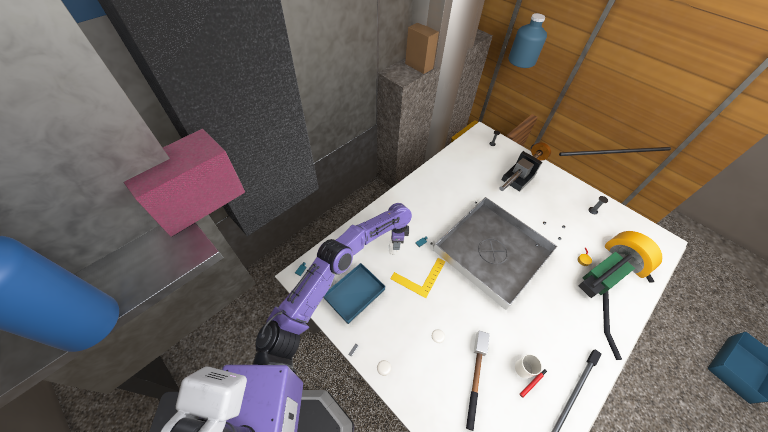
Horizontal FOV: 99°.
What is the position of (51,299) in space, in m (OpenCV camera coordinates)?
(-0.698, 0.175, 0.696)

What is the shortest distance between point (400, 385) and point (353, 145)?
161.1cm

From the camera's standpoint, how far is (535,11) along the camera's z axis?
7.368 feet

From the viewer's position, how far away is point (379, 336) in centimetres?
133.5

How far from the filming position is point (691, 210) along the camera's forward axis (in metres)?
2.64

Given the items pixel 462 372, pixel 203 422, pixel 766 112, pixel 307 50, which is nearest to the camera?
pixel 203 422

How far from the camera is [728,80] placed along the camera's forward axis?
1.77m

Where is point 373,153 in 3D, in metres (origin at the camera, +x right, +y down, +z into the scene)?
(-0.082, -0.490, 2.600)

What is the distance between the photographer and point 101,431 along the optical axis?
1742mm

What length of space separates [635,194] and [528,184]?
3.993 feet

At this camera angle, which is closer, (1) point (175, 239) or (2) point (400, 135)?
(1) point (175, 239)

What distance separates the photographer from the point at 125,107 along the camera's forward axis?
79.9 centimetres

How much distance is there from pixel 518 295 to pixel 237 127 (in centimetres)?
134.1

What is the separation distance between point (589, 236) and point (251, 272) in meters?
2.06

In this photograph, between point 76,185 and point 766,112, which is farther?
point 766,112

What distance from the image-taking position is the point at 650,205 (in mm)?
2431

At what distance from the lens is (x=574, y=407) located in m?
1.21

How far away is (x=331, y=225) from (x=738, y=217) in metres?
3.02

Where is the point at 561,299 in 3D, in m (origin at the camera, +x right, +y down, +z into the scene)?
(0.776, 0.365, 1.449)

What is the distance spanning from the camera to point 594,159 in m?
2.54

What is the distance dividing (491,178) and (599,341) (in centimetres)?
92.1

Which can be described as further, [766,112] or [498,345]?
[766,112]

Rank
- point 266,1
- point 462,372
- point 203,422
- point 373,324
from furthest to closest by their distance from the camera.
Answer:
point 373,324
point 462,372
point 266,1
point 203,422
